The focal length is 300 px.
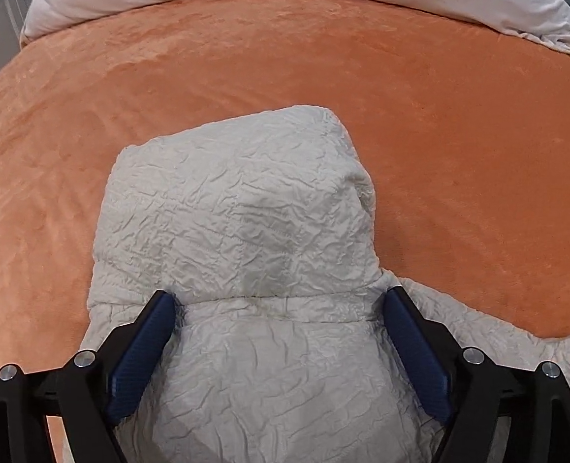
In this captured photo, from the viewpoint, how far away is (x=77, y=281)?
0.506 ft

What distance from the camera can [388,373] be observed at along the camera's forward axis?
96 mm

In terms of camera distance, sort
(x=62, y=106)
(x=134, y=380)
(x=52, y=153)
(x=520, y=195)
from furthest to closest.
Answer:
(x=62, y=106), (x=52, y=153), (x=520, y=195), (x=134, y=380)

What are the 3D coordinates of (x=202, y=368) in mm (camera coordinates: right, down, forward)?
(-29, 49, 98)

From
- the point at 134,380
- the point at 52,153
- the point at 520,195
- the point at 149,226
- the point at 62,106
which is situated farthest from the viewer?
the point at 62,106

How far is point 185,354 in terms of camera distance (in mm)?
102

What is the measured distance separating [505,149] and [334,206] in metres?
0.220

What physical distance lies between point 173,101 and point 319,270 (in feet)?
0.741

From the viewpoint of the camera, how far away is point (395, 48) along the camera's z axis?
0.318 metres

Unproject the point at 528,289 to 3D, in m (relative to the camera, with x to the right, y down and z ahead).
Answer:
(0.155, 0.039, 0.146)

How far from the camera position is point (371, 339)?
106 mm

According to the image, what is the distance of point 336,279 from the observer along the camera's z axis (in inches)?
4.45

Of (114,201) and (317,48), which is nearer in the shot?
(114,201)

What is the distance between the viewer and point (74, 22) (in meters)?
0.497

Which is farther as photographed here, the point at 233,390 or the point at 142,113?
the point at 142,113

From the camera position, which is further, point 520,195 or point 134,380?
point 520,195

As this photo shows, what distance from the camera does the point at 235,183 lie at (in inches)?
4.49

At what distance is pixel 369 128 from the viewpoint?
0.731 feet

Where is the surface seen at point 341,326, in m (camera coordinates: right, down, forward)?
(0.021, 0.036, 0.109)

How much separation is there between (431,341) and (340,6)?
0.549 m

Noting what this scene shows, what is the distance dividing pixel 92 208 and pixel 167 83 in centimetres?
16.3

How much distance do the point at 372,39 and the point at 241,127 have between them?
0.316 metres

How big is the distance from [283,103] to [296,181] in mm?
159
